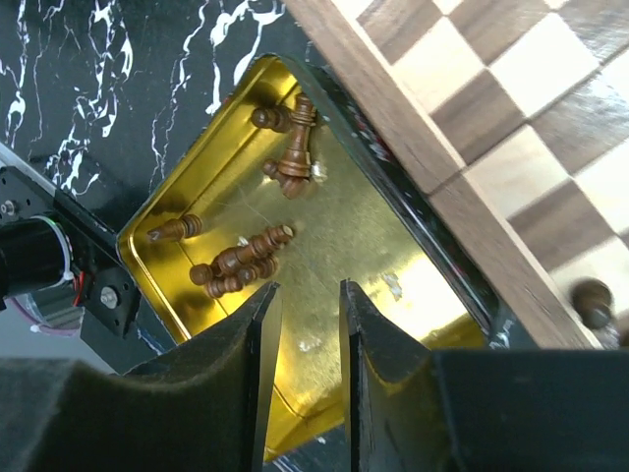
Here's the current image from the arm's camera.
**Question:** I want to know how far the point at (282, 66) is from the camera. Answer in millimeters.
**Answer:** 210 mm

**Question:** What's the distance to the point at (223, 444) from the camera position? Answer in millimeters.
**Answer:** 70 mm

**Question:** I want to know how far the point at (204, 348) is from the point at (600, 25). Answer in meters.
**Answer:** 0.180 m

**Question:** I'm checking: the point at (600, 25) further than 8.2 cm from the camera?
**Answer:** yep

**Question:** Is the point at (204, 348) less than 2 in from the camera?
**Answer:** nope

